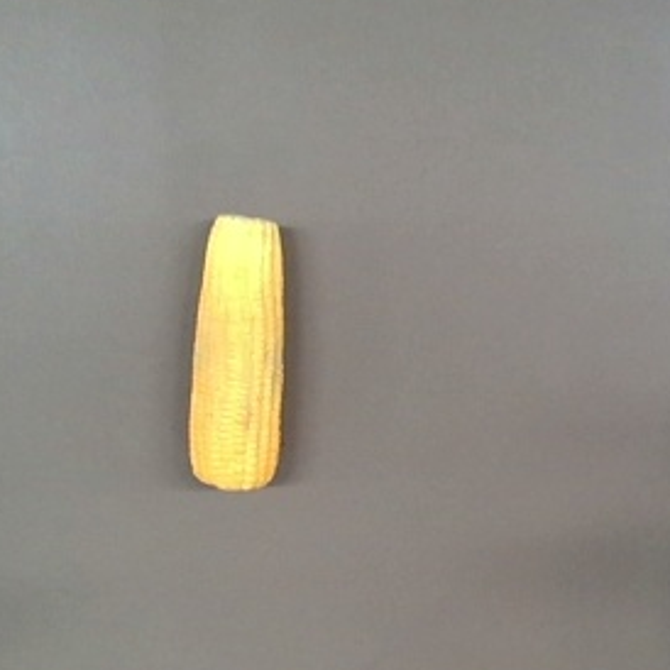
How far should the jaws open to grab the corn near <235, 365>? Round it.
approx. 5 centimetres
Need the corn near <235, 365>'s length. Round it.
approx. 15 centimetres
